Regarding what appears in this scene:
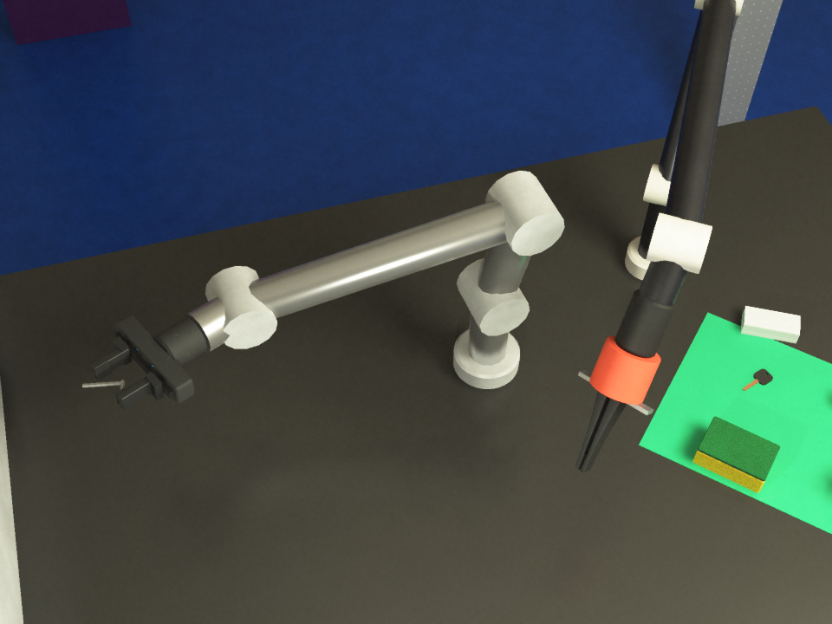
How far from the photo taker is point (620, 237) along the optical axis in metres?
1.89

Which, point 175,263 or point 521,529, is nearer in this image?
point 521,529

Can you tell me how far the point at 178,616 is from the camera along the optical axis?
1471mm

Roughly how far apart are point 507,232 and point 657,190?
0.34 metres

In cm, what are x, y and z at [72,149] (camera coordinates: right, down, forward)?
(-93.6, -44.2, 310.7)

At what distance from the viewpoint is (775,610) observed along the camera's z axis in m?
1.49

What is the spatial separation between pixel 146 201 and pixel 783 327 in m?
1.80

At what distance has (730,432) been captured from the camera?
160.8cm

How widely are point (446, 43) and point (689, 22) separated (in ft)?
2.46

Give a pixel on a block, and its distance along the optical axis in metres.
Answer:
(770, 324), 1.750 metres

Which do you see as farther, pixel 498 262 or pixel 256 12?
pixel 256 12

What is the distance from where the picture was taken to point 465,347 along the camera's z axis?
170.1cm

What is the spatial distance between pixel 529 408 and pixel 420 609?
1.155 feet

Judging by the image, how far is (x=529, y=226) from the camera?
56.75 inches

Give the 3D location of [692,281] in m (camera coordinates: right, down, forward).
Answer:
(0.445, -0.049, 1.832)

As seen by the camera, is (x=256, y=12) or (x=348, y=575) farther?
(x=256, y=12)

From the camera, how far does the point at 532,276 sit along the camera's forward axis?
1.83 m

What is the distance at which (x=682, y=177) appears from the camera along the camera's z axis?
4.438 ft
